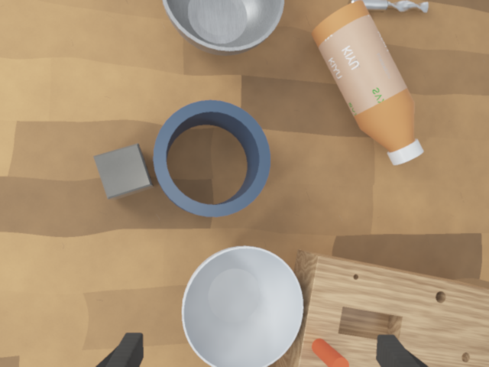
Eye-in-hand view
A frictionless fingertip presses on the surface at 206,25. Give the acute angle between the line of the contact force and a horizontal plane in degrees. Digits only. 90
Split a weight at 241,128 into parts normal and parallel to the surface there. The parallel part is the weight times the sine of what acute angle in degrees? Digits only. 90
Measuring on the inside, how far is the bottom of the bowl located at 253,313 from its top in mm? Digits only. 46
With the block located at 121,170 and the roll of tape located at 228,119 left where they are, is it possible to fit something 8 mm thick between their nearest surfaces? no
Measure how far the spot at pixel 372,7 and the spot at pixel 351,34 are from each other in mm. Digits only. 83
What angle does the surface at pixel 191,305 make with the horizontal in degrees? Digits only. 58
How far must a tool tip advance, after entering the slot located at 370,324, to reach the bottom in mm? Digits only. 18
